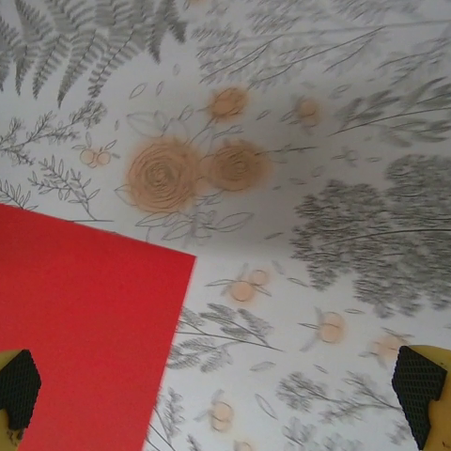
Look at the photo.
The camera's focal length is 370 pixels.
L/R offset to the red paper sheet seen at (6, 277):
Left by 119 mm.
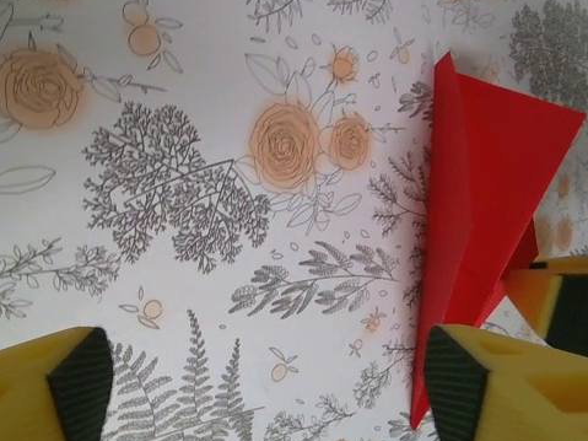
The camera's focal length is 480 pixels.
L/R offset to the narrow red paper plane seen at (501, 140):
Right by 126 mm.
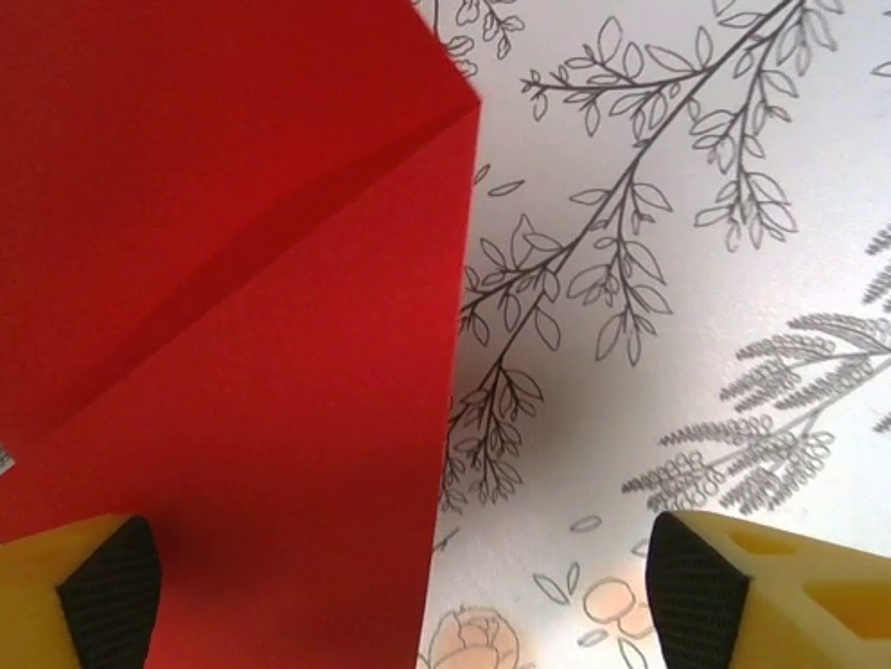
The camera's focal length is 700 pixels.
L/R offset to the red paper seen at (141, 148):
Left by 38 mm.
